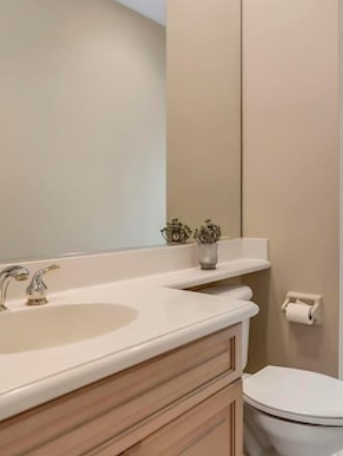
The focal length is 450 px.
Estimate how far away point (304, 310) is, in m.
1.997
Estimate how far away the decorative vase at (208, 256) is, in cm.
185.6
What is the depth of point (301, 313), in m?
1.953
